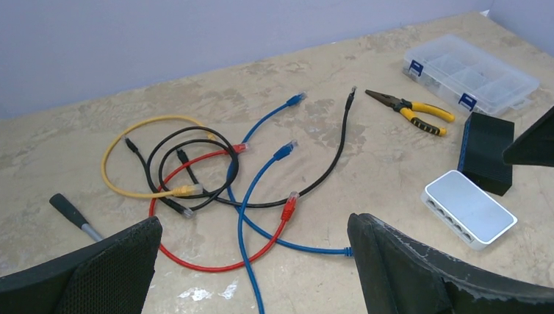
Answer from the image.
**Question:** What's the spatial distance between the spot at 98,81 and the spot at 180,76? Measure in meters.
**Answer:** 0.153 metres

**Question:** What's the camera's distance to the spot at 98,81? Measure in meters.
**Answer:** 0.608 metres

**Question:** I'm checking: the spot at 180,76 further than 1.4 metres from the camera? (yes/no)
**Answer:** No

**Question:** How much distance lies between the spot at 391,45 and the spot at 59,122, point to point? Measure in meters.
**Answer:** 0.694 metres

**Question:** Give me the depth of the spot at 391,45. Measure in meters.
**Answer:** 0.713 metres

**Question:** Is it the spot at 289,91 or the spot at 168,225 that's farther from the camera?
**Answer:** The spot at 289,91

